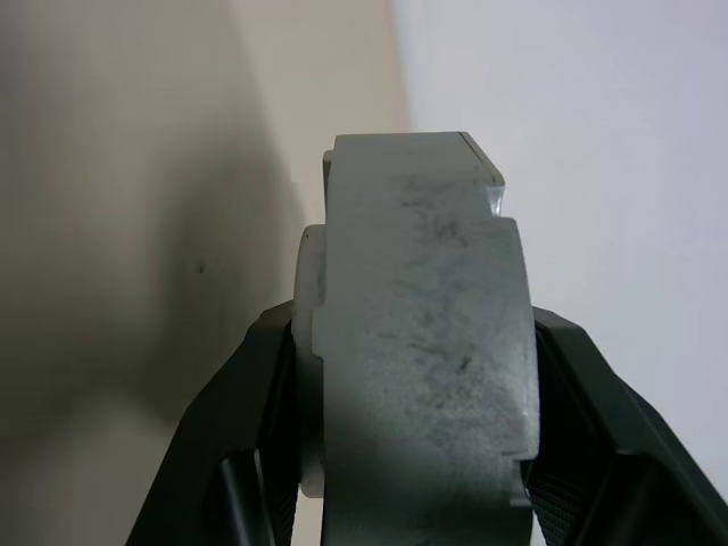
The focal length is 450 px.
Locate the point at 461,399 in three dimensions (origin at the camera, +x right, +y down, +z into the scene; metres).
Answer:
(0.013, 0.017, 0.062)

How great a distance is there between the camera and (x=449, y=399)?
6.2 cm

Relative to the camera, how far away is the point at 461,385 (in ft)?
0.204

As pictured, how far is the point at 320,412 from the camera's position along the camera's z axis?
7.0 centimetres

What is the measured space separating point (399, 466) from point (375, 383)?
0.038 feet

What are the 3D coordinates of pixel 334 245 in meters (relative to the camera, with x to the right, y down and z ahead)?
(-0.005, -0.005, 0.071)

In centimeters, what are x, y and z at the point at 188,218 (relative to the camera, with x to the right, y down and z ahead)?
(-4.5, -1.5, 11.4)

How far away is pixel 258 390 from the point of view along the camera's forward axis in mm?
64

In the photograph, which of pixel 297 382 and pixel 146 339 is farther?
pixel 146 339

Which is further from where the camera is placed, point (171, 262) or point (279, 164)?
point (279, 164)

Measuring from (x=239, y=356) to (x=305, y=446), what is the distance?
1.8 cm

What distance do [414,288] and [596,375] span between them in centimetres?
3.0

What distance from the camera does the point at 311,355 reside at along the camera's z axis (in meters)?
0.071

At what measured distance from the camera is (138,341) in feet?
0.300

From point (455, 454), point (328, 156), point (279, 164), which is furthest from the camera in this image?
point (279, 164)

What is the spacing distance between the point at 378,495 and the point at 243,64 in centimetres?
14.8

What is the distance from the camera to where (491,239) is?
7.1 cm

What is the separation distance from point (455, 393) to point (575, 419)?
0.017 metres

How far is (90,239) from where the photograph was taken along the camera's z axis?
8.5cm

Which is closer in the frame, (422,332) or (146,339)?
(422,332)

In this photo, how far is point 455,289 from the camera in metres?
0.067

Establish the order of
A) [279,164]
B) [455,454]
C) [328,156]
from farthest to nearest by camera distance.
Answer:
[279,164] → [328,156] → [455,454]
